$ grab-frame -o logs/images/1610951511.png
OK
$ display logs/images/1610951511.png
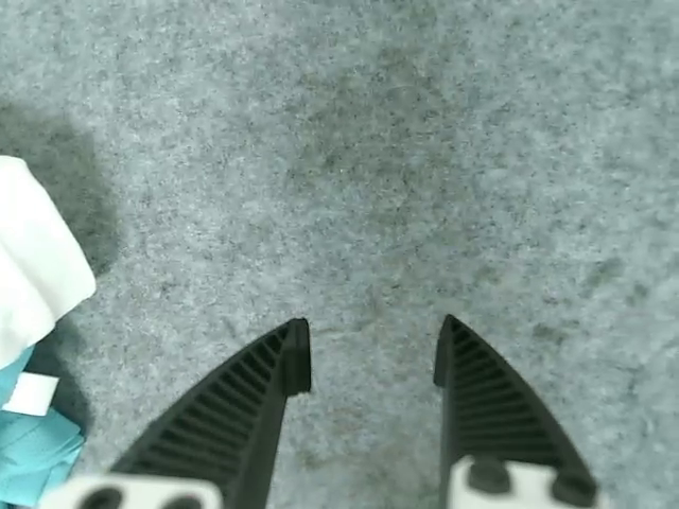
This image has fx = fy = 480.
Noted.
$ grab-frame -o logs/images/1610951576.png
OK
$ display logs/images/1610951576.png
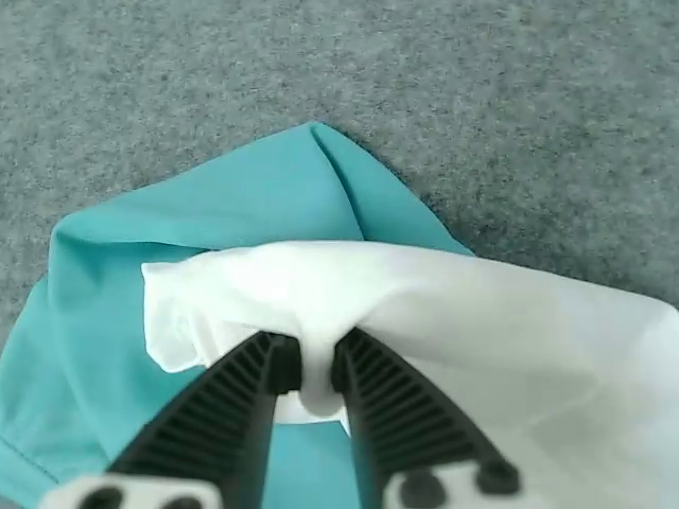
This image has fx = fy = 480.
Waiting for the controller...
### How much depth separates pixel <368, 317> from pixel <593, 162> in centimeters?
10.0 centimetres

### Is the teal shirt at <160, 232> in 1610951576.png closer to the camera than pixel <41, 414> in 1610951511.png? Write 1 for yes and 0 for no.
0

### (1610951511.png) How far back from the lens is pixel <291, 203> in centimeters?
17.9 centimetres

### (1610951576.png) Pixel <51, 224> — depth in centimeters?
25.5 centimetres

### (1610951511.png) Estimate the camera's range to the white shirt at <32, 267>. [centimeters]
14.7 centimetres

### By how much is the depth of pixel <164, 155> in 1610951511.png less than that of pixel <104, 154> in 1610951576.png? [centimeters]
8.7 centimetres

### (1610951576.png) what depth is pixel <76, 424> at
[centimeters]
20.3 centimetres

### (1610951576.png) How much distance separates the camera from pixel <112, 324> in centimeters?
20.1 centimetres

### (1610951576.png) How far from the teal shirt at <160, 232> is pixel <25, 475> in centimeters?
12.0 centimetres

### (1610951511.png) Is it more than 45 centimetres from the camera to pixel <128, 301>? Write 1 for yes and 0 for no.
0

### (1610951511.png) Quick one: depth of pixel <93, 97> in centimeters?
17.4 centimetres

